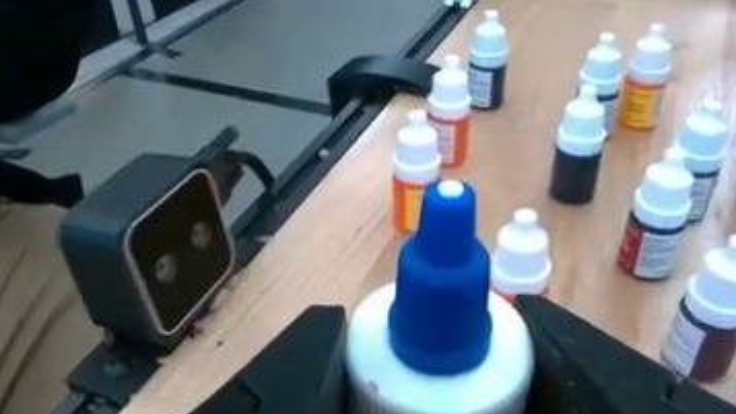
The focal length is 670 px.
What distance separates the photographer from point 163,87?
2.285m

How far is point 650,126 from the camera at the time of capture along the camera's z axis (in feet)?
1.041

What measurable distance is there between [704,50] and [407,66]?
17.6 cm

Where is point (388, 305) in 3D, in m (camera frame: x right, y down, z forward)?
(0.003, 0.014, 0.096)

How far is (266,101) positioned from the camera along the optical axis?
215.4 cm

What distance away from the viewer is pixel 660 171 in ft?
0.716

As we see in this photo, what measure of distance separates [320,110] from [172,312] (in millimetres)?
1910

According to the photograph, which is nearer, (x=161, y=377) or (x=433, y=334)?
(x=433, y=334)

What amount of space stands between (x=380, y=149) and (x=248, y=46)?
233.6cm

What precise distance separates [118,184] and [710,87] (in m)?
0.301

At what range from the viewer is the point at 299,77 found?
228.6 cm

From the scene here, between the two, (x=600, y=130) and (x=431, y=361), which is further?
(x=600, y=130)

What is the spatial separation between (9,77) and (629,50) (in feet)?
1.614

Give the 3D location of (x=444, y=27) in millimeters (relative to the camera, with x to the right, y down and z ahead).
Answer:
(49, -117, 434)

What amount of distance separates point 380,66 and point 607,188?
14.7cm

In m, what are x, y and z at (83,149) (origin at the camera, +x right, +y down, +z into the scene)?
(-0.846, -0.172, 1.975)

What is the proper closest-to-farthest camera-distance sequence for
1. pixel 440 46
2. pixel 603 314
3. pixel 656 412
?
pixel 656 412 → pixel 603 314 → pixel 440 46

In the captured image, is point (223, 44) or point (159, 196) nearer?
point (159, 196)

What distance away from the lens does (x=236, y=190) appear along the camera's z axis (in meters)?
0.284

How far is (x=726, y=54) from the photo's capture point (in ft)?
1.251

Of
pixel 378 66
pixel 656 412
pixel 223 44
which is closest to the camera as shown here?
pixel 656 412

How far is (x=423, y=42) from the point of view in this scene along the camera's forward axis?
424 mm

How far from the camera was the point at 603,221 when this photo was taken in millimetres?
264
